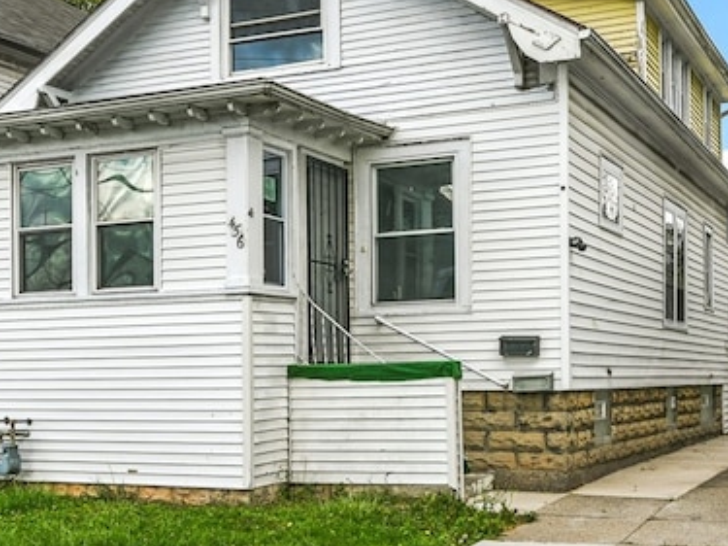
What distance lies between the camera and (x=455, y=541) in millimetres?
8952

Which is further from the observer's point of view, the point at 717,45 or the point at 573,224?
the point at 717,45

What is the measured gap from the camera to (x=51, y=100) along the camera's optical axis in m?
14.2

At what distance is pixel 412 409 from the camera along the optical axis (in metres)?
10.7

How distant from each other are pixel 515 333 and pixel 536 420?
0.87 meters

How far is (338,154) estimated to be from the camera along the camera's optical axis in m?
12.6

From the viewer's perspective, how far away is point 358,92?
13065 millimetres

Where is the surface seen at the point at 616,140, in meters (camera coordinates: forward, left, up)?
(13.90, -2.80, 1.47)

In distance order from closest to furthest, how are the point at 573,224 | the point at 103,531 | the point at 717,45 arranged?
1. the point at 103,531
2. the point at 573,224
3. the point at 717,45

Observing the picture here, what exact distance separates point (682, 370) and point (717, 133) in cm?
621

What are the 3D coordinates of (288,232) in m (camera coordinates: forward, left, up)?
(11.49, 0.70, 0.38)

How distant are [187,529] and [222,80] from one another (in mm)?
6087

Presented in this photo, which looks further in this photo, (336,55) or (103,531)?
(336,55)

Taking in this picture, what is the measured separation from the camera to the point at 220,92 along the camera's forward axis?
34.1 feet

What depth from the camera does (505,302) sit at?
40.3 ft

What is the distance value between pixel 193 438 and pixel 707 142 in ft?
42.4

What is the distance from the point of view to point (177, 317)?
11030 mm

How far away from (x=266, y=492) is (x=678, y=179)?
8.90 meters

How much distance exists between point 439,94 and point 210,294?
3404 mm

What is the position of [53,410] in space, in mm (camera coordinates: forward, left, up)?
(11668, 2939, -1304)

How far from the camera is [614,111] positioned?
1372cm

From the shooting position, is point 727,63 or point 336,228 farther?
point 727,63

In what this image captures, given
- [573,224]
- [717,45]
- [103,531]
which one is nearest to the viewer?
[103,531]
